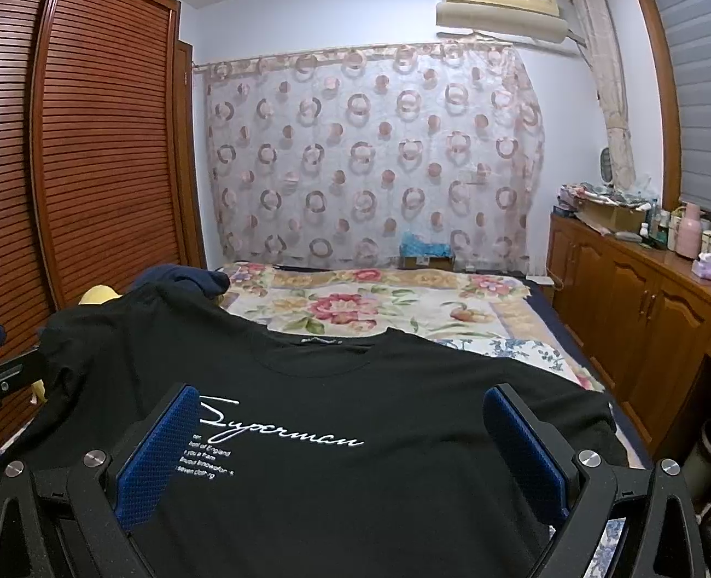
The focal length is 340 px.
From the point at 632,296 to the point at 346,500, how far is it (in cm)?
143.6

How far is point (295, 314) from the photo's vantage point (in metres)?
1.17

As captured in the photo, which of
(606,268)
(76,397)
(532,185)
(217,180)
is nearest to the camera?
(76,397)

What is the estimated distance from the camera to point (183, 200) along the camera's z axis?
132.1cm

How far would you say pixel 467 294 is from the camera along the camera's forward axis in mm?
1291

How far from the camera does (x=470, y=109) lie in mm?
1762

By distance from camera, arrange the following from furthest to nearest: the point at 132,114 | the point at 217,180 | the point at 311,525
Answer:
the point at 217,180
the point at 132,114
the point at 311,525

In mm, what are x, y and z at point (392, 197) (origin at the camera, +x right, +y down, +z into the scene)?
(228, -557, 2034)

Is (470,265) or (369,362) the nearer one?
(369,362)

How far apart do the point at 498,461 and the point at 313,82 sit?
2181mm

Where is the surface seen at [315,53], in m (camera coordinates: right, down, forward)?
(-0.239, -1.488, 1.770)

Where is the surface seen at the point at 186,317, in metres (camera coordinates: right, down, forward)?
(-0.225, 0.038, 0.415)

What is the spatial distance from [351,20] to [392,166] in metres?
1.03

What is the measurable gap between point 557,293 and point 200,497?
7.009 ft

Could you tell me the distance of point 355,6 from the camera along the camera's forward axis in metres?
1.62

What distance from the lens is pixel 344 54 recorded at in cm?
175.4

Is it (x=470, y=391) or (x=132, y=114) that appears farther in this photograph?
(x=132, y=114)

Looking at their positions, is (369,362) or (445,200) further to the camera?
(445,200)

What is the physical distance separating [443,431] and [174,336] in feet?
1.12

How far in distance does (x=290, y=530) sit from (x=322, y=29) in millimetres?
2379

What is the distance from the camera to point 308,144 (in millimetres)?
1983

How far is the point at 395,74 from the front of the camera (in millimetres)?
1765

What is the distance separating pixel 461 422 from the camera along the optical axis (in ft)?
0.98
